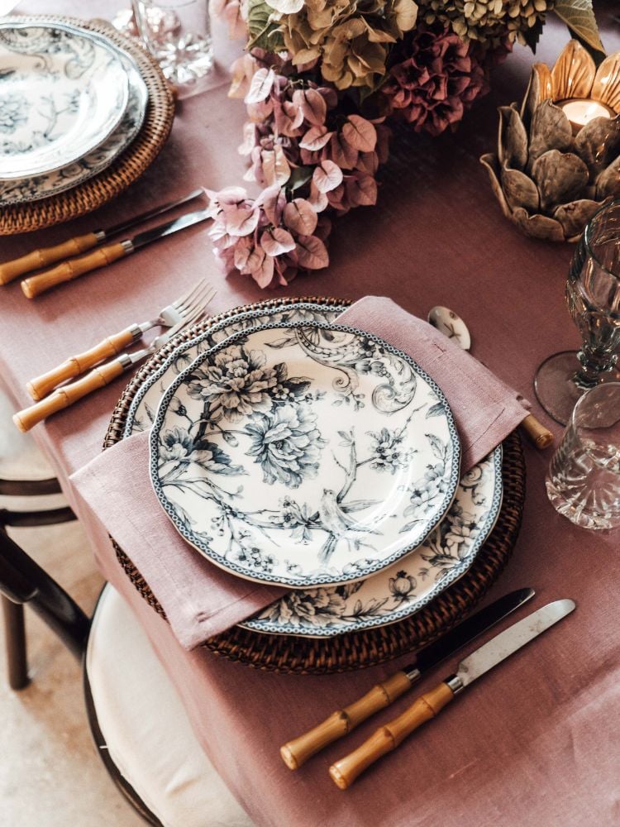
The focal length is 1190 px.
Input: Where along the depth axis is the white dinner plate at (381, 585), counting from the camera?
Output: About 0.827 meters
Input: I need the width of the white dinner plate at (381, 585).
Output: About 0.249 meters
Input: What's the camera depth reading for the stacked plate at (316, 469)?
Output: About 0.891 meters
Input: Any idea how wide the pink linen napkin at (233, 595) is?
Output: About 0.154 meters
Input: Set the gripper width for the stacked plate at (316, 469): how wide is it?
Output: About 0.271 meters
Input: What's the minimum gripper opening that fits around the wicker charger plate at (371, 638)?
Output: About 0.278 meters
